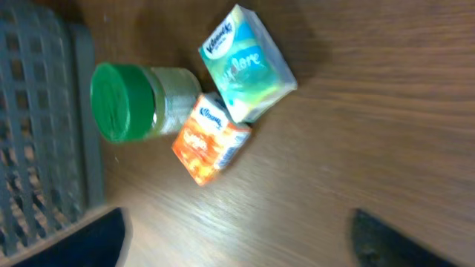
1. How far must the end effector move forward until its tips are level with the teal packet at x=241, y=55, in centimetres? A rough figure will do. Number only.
11
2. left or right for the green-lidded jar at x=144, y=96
left
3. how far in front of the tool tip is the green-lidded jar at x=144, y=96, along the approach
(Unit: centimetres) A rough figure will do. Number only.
11
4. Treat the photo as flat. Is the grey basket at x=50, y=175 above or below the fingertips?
above
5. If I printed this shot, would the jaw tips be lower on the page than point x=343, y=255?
no
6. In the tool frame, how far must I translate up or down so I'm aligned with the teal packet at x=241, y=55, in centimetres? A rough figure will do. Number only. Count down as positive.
-5
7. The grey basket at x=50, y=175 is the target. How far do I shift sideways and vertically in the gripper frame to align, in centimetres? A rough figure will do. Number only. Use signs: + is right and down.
[-28, 13]
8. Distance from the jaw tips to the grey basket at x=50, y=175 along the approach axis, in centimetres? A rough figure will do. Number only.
22
